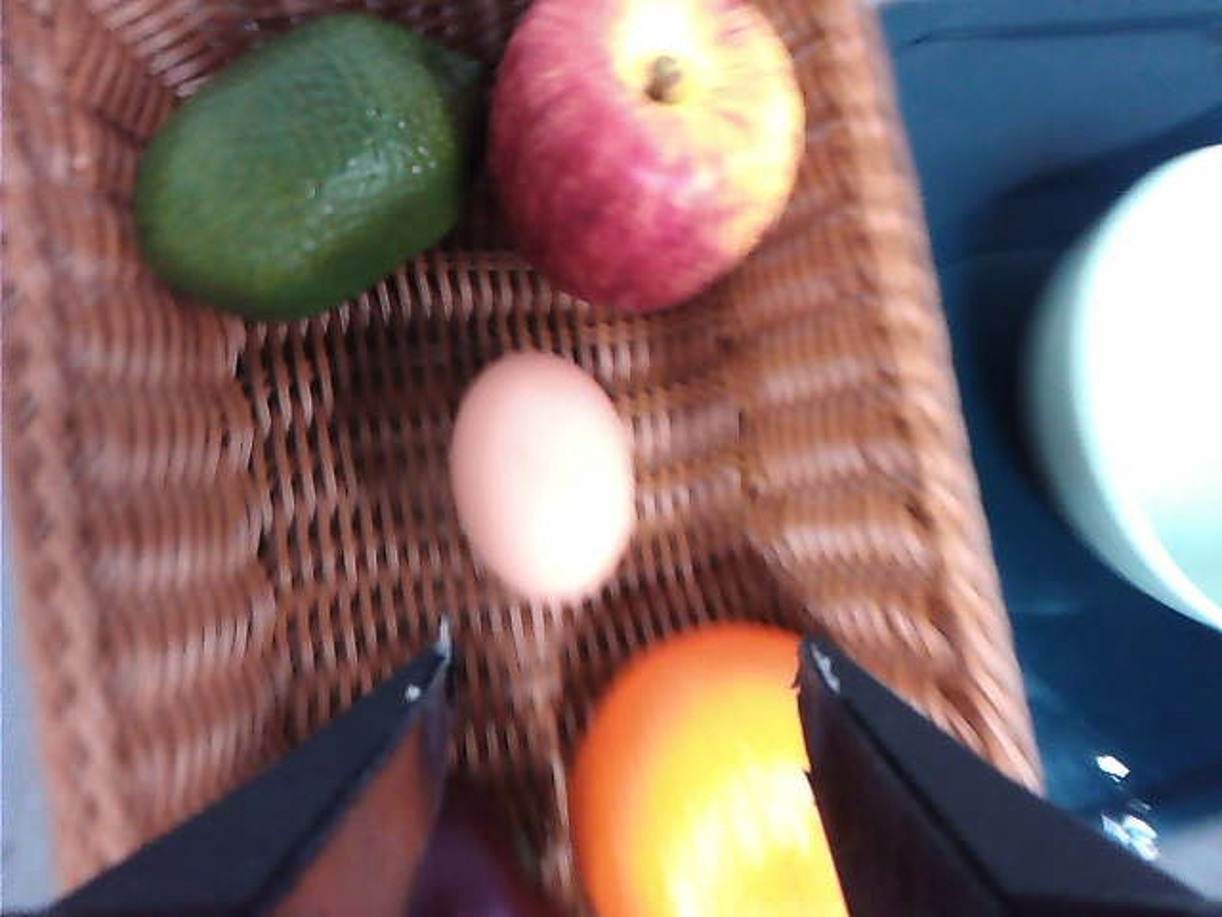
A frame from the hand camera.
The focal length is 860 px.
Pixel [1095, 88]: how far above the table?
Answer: 0.0 cm
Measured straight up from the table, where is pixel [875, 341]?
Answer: 5.5 cm
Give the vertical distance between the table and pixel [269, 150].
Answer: 6.4 cm
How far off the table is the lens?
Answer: 24.4 cm
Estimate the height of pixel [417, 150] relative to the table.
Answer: 5.7 cm
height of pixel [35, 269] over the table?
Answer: 6.2 cm
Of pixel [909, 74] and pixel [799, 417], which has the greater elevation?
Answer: pixel [799, 417]
